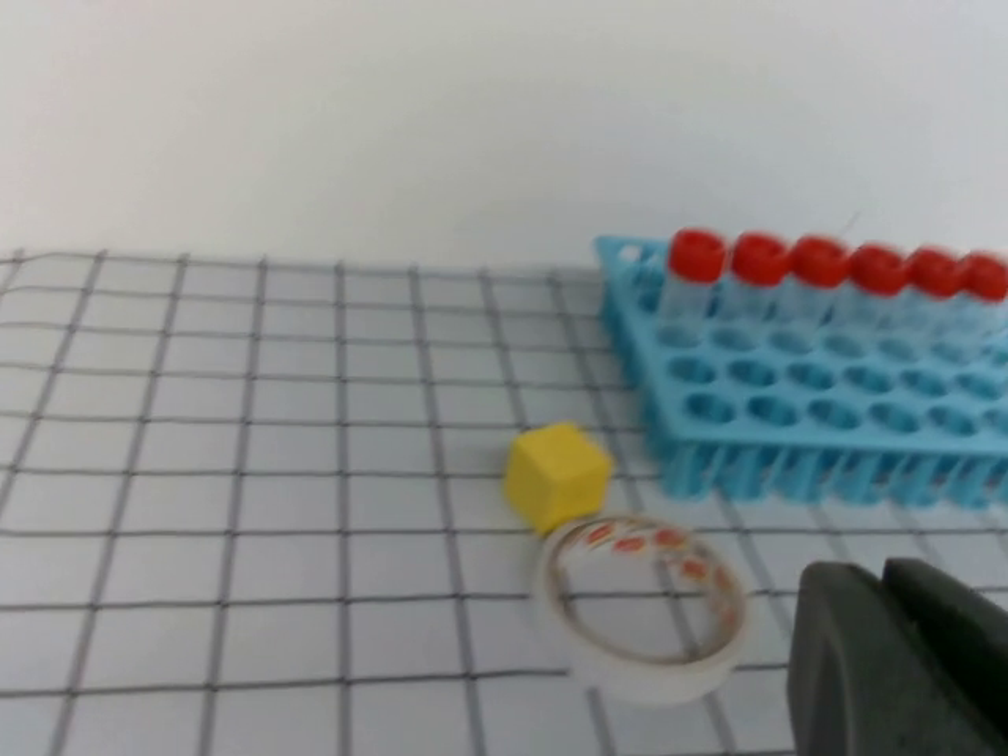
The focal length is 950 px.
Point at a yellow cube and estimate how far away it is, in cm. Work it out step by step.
Position in the image: (558, 471)
Endpoints: (506, 495), (606, 453)
Apparent span = √((606 - 506)² + (495 - 453)²) = 108 px
Real span ≈ 5.6 cm
Depth = focal length × real span / apparent span = 950 × 5.6 / 108 = 49.3 cm
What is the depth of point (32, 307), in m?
0.58
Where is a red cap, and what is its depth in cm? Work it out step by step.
Position in the image: (698, 252)
Endpoints: (669, 250), (723, 260)
Apparent span = √((723 - 669)² + (260 - 250)²) = 55 px
Real span ≈ 2.9 cm
Depth = focal length × real span / apparent span = 950 × 2.9 / 55 = 50.1 cm
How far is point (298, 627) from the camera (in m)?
0.40
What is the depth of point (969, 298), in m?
0.55
